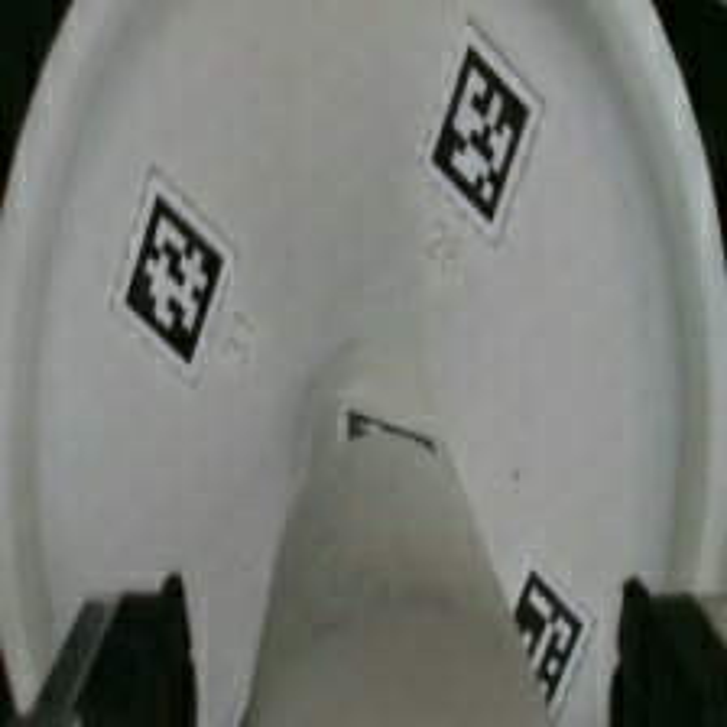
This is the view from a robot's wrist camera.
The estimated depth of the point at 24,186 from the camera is 130 millimetres.
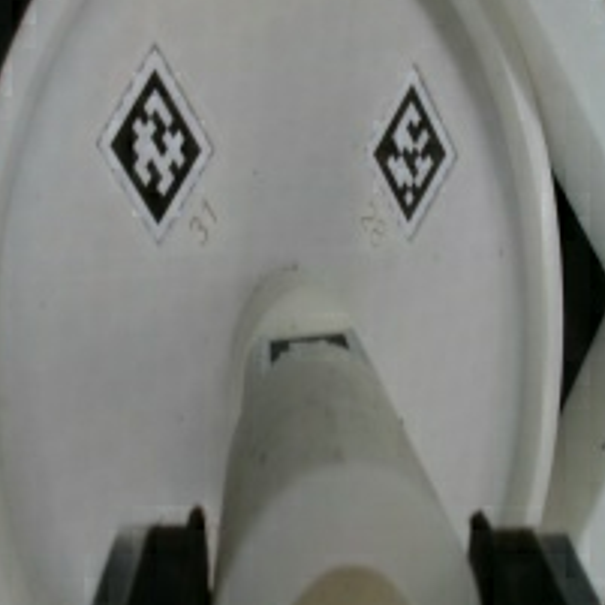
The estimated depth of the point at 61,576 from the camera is 162 millimetres.
